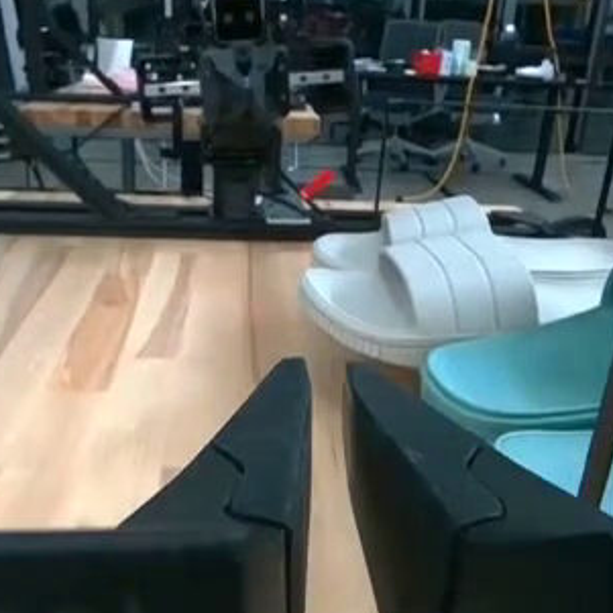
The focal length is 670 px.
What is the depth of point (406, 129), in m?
4.959
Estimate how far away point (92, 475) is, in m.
0.368
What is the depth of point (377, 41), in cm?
483.4
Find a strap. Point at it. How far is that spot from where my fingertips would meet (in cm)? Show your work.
Where the fingertips would meet: pixel (342, 384), depth ~ 10.9 cm
Strap: pixel (447, 216), depth ~ 50.9 cm
Forward = object depth - fingertip depth = 50.9 - 10.9 = 40.0 cm
Right of the fingertips ~ 11.9 cm
Down from the fingertips ~ -6.0 cm
Distance = sqrt(forward**2 + right**2 + down**2) = sqrt(40.0**2 + 11.9**2 + (-6.0)**2) = 42.2 cm
